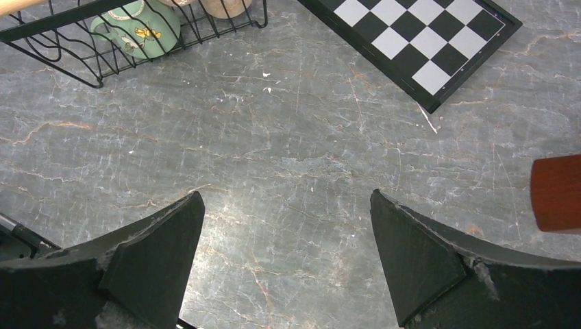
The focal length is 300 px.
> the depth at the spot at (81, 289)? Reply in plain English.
Estimated at 62mm.
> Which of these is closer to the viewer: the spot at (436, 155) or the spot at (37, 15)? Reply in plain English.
The spot at (436, 155) is nearer the lens.
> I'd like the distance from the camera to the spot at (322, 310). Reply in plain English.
About 368mm.
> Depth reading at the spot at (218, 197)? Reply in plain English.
It's about 407mm away.
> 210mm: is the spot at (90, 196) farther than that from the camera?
Yes.
